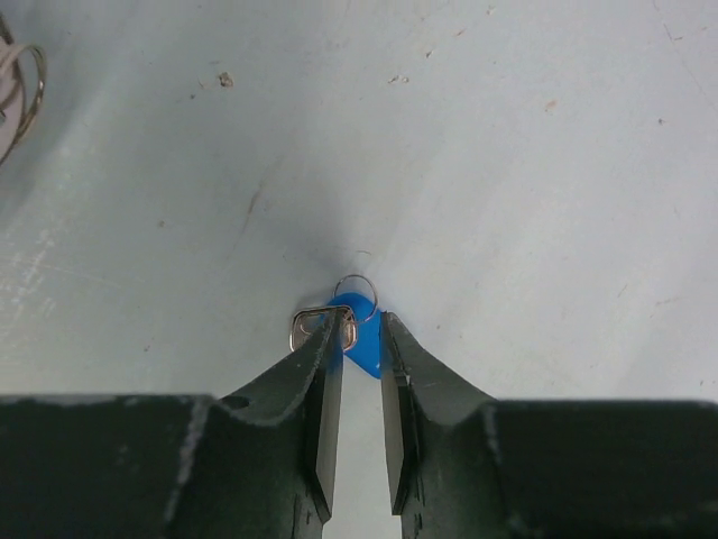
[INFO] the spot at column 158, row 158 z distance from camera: 12.8 cm
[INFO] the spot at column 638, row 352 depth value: 27.1 cm
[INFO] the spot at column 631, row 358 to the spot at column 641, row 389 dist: 3.2 cm
